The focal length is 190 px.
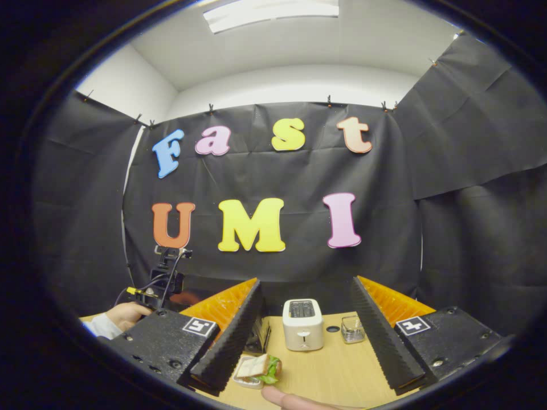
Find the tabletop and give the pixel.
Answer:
[327, 370]

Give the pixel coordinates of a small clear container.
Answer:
(353,329)

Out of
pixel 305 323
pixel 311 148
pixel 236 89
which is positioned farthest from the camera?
pixel 236 89

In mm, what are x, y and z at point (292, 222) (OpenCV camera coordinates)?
(93, 100, 919)

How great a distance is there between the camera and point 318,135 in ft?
3.262

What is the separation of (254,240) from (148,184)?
79.8 cm

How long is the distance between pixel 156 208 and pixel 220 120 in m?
0.759

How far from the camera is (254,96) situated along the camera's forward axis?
1.226 metres

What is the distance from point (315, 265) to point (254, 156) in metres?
0.743

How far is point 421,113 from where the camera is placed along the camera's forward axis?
61.5 centimetres

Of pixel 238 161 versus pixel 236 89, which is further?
pixel 236 89

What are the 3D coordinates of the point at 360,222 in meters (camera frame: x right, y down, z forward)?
(0.440, 0.103, 0.850)

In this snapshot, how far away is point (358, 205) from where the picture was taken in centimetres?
86.2

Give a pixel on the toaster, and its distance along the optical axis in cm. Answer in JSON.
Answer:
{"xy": [302, 324], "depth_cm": 44.4}

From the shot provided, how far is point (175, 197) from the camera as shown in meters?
0.990

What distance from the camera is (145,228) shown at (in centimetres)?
91.1

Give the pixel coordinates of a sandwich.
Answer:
[257,368]

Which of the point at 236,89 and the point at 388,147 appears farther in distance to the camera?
the point at 236,89

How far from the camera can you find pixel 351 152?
92.8 centimetres

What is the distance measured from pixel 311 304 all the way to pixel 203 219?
2.392 ft

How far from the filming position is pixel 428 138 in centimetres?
61.1
